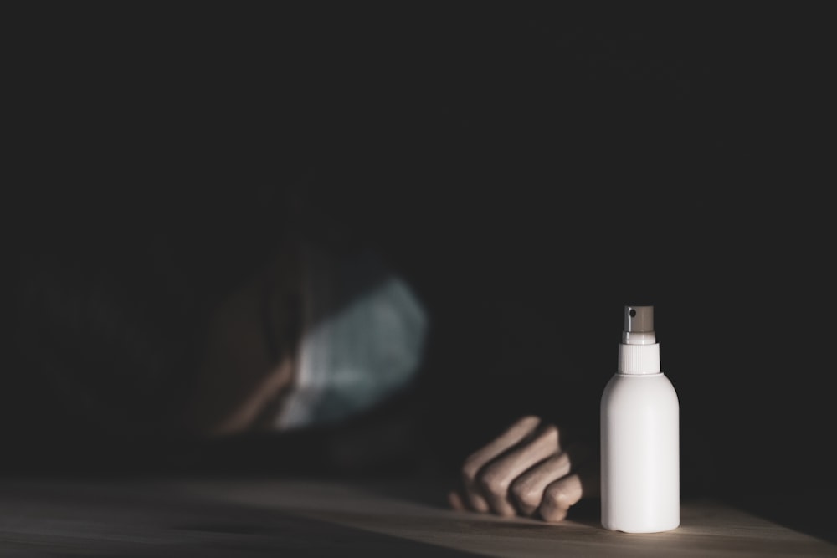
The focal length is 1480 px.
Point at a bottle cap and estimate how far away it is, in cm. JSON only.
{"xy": [639, 342], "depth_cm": 91.0}
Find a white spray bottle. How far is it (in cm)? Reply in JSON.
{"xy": [639, 435], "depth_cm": 90.2}
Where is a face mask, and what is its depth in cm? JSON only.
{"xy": [351, 340], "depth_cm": 132.2}
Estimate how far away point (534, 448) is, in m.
1.00
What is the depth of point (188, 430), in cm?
135.7
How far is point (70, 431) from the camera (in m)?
1.38
